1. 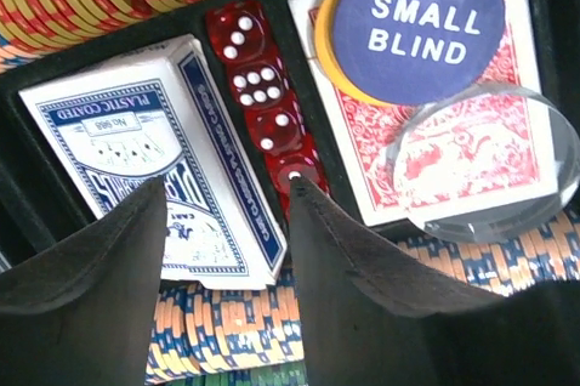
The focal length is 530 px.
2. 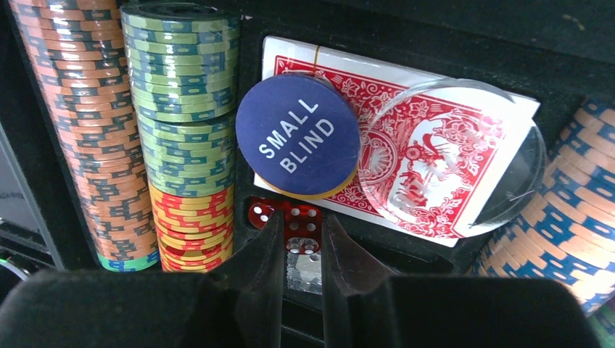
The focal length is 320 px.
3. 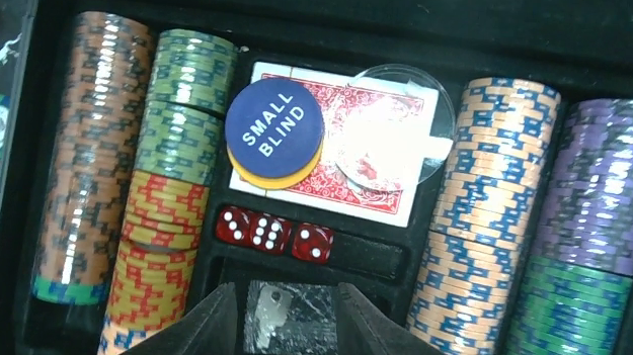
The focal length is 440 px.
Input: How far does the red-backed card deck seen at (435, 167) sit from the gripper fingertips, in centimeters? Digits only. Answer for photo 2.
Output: 6.5
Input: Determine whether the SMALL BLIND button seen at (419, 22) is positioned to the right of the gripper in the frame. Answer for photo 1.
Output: Yes
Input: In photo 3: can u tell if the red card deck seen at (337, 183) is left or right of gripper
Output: right
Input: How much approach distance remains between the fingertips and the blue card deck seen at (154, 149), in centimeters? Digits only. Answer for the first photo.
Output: 2.3
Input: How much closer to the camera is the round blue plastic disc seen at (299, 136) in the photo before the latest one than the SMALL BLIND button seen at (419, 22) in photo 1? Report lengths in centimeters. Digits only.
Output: 3.3
